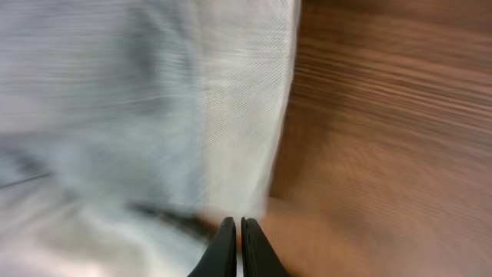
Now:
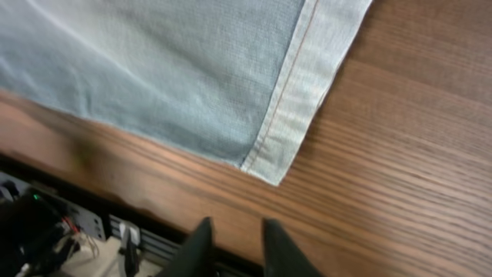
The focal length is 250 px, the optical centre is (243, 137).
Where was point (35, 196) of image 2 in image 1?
out of view
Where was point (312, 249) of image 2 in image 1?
out of view
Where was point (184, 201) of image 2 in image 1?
out of view
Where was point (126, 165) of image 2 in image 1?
out of view
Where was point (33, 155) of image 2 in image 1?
out of view
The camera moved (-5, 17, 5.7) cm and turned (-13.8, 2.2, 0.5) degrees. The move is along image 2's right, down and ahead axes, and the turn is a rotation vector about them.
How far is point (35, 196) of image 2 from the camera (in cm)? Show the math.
In image 1: out of view, so can't triangulate
Estimated depth: about 33.5 cm
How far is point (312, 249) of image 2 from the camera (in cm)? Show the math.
In image 1: out of view, so can't triangulate
Estimated depth: about 27.2 cm
